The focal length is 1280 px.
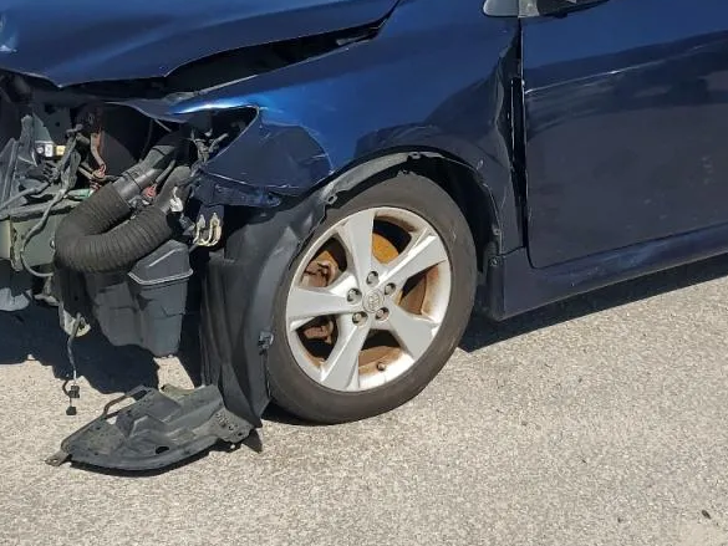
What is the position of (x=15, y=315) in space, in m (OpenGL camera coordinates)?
(-1.17, -0.14, -4.50)

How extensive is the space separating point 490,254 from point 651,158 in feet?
2.09

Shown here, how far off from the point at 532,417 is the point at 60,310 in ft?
4.61

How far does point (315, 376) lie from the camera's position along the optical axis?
368 centimetres

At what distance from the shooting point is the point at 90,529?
11.0 feet

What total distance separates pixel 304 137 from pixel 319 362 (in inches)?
28.5

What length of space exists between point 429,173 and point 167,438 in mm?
1043

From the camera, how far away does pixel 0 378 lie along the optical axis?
164 inches

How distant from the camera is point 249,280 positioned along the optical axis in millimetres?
3443

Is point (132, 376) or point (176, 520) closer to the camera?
point (176, 520)

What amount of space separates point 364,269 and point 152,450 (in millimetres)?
747

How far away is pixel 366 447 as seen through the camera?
3.74 meters

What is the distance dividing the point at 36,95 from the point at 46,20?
216 millimetres

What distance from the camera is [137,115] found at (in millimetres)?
3624

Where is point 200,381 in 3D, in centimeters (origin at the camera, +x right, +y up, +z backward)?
(-47, -31, -382)

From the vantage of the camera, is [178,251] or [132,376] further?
[132,376]

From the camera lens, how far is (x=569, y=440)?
376 centimetres

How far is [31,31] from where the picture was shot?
3586mm

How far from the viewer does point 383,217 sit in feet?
12.0

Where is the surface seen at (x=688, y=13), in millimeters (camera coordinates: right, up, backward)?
(1048, 837, -4017)
